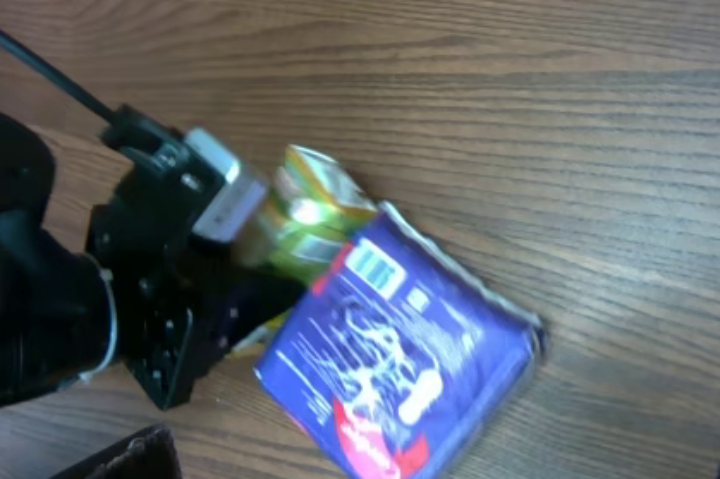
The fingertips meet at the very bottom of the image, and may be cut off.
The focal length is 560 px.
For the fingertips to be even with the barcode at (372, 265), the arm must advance 20.5 cm.
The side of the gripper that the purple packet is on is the left.
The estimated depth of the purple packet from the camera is 29.4 cm.
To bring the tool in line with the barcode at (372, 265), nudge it left.
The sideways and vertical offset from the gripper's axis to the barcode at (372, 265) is 4.2 cm to the left and 6.3 cm down.
